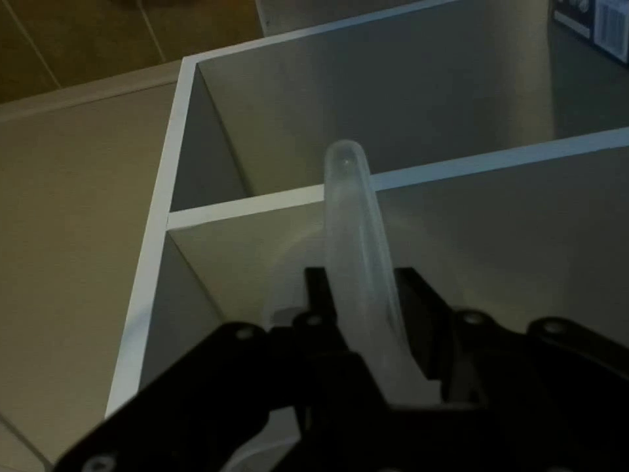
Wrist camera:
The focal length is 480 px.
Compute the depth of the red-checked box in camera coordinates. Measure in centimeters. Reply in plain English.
I can't see the red-checked box here.
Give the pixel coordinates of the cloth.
I can't tell, because I don't see any cloth.
